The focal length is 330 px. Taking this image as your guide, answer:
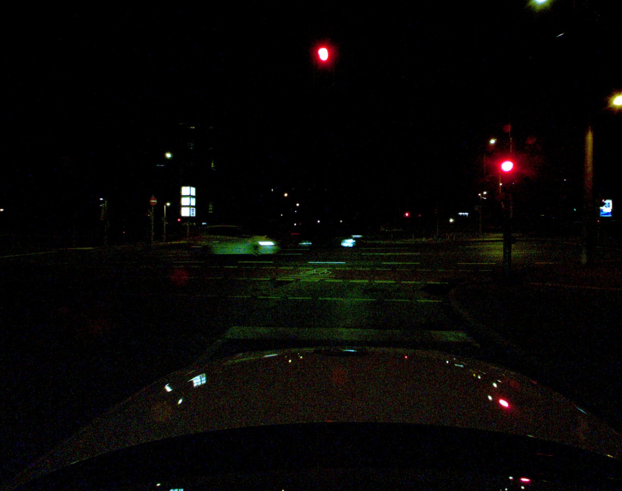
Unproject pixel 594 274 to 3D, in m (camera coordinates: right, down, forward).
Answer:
(7.67, 0.78, 8.49)

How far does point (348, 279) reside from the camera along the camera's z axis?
931cm

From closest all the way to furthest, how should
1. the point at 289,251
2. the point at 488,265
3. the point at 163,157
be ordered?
the point at 488,265
the point at 289,251
the point at 163,157

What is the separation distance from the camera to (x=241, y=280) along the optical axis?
935 cm

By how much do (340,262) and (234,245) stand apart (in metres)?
5.54

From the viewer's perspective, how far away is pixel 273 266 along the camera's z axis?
12323mm

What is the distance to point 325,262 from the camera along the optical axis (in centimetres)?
1359

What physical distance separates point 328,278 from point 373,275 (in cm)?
152

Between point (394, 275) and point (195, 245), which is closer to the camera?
point (394, 275)

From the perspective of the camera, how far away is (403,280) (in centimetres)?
914

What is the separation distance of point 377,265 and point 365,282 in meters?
3.91

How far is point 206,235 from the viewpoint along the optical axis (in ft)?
53.1

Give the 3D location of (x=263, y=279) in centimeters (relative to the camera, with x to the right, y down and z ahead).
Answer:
(-131, 94, 942)

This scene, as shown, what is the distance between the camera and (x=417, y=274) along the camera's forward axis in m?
10.1

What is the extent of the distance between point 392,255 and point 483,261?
13.8ft

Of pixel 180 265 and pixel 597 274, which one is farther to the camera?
pixel 180 265

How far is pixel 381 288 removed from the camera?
26.1 ft

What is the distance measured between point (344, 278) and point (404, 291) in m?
2.30

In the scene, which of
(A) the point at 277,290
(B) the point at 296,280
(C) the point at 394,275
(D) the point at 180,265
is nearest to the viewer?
(A) the point at 277,290

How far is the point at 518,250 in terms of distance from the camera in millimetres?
16478

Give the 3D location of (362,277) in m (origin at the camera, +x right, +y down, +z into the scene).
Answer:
(1.51, 0.92, 9.71)

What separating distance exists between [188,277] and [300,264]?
426cm

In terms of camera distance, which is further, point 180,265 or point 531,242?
point 531,242
